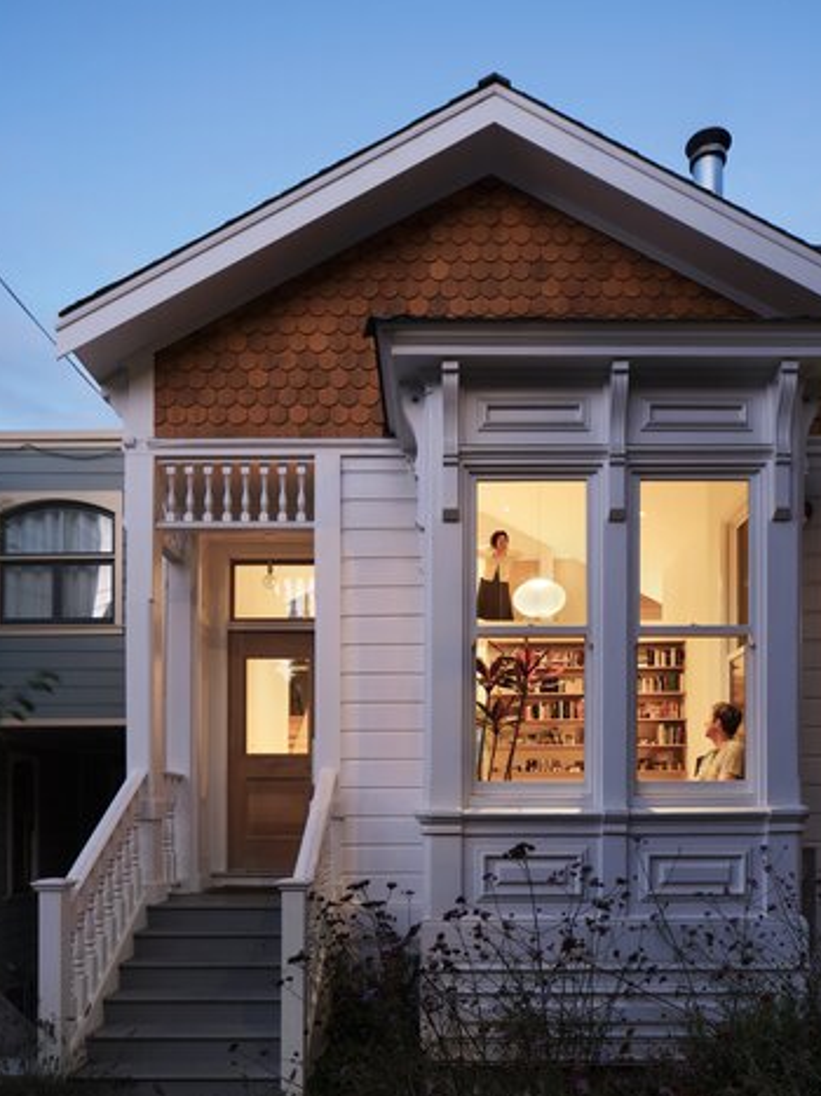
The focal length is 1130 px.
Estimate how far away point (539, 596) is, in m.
6.492
